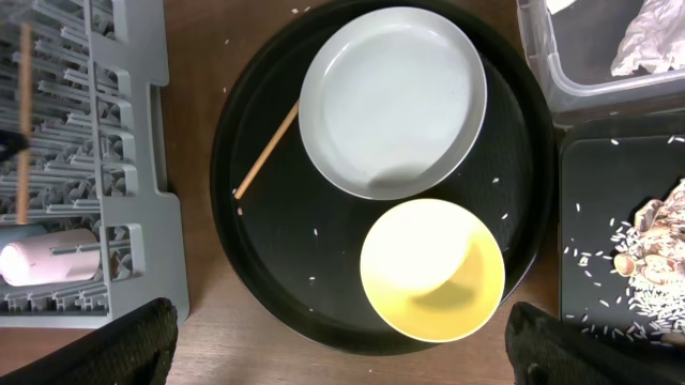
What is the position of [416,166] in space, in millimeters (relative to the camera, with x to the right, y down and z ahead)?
(76, -25, 342)

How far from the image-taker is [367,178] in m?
0.361

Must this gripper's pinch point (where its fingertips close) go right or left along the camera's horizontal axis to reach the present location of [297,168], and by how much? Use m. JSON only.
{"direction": "left", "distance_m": 0.048}

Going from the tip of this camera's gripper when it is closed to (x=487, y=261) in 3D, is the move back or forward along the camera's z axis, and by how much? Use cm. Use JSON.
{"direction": "forward", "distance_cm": 19.6}

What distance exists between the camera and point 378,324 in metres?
0.356

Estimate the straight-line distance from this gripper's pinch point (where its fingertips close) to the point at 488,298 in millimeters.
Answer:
227

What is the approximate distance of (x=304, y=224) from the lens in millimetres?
392

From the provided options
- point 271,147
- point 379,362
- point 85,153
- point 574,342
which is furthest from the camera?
point 85,153

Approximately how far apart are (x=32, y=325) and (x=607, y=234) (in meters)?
0.772

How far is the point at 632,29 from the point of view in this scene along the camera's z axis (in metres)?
0.264

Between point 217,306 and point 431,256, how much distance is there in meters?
0.282

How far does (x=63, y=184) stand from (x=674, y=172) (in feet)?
2.447

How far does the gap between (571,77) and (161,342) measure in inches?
13.70

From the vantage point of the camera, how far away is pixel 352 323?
367 millimetres

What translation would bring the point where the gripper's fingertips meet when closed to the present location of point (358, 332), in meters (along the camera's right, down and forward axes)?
(0.020, 0.112, 0.268)

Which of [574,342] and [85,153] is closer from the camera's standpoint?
[574,342]

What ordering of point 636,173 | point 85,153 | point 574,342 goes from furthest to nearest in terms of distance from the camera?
1. point 85,153
2. point 636,173
3. point 574,342

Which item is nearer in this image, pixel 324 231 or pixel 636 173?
pixel 636 173

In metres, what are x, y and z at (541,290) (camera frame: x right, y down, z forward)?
(0.178, 0.087, 0.305)

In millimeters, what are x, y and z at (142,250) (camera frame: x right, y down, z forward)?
(-235, 71, 412)

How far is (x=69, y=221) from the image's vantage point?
0.530m

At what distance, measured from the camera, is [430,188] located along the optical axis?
0.338 metres

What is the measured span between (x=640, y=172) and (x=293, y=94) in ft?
1.097

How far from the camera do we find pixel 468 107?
0.323 meters

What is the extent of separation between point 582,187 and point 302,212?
0.269m

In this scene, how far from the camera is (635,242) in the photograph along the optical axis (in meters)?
0.276

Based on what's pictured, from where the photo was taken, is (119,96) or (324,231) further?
(119,96)
